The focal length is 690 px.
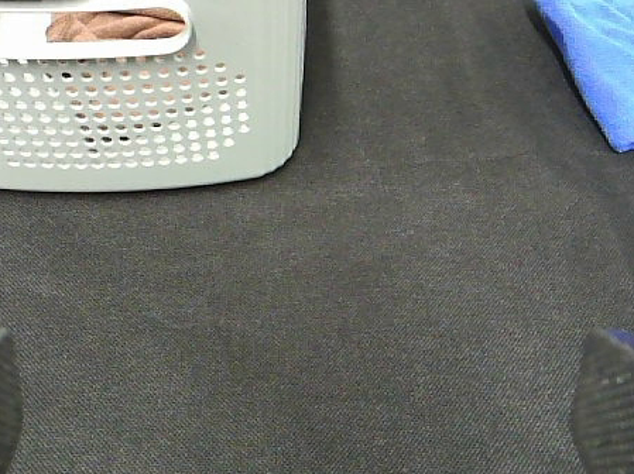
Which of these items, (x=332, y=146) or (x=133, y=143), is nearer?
(x=133, y=143)

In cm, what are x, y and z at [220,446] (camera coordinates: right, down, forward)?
(-4.8, 10.5, 35.7)

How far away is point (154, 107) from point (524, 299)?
23.7cm

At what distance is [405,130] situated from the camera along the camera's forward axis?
19.33 inches

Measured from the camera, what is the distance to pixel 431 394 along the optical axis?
14.70 inches

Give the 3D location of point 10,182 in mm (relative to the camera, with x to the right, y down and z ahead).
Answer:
(-195, -35, 441)

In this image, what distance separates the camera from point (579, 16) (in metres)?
0.52

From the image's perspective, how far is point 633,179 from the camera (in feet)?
1.53

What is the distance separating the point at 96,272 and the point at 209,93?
0.13m

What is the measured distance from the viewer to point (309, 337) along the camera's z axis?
39.2 centimetres

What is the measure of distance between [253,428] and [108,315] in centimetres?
10.9

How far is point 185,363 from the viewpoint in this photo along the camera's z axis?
383 millimetres

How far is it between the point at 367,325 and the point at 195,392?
0.10 m

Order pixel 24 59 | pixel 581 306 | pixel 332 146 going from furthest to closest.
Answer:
pixel 332 146 → pixel 581 306 → pixel 24 59

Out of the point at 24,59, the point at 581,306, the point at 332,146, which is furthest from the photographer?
the point at 332,146

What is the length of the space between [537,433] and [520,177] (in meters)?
0.17

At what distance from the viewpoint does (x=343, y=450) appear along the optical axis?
1.169 ft

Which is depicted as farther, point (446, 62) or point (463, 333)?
point (446, 62)

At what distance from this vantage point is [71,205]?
44.9 cm

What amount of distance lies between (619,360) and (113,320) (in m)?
0.33

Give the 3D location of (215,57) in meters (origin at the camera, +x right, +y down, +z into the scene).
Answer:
(-0.054, -0.095, 0.363)

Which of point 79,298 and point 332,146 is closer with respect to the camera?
point 79,298

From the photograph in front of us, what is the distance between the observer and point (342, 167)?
1.540ft
